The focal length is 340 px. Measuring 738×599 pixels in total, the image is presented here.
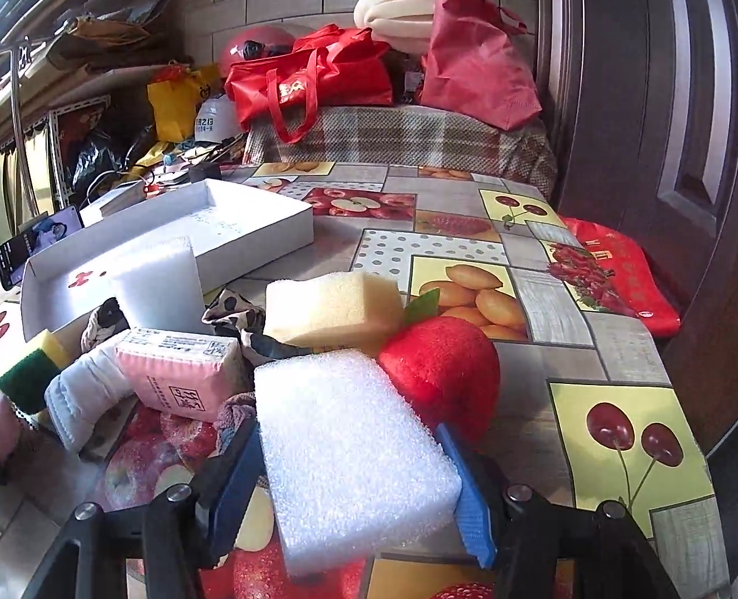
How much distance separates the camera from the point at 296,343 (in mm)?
147

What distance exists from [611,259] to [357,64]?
684mm

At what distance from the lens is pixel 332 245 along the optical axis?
367 millimetres

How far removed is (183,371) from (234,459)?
8.7cm

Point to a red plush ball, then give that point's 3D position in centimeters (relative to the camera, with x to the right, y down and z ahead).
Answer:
(442, 372), at (3.1, 3.0, 13.9)

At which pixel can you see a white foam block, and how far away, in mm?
(348, 455), 95 mm

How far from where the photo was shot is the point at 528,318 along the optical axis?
26.6 cm

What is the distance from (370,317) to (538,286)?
242 mm

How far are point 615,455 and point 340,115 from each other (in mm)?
798

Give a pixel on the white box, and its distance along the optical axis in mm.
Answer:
(220, 227), 406 mm

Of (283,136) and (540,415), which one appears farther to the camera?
(283,136)

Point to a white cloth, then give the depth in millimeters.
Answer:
(81, 394), 145 millimeters

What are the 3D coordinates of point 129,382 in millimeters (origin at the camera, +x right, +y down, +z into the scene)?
(-151, 49, 174)

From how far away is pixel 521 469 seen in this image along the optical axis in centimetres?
15.7

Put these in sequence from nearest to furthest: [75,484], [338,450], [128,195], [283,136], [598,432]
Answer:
[338,450], [75,484], [598,432], [128,195], [283,136]

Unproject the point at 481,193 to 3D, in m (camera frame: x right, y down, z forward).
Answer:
(0.186, -0.179, 0.532)

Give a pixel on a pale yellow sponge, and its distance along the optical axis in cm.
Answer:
(334, 308), 13.5 cm

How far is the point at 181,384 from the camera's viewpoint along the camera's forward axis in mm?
155

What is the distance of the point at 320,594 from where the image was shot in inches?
4.09

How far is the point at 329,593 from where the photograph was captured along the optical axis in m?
0.104

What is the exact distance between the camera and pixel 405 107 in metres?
0.723

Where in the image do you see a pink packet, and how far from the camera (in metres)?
(181,372), 0.151 metres

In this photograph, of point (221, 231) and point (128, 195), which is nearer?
point (221, 231)
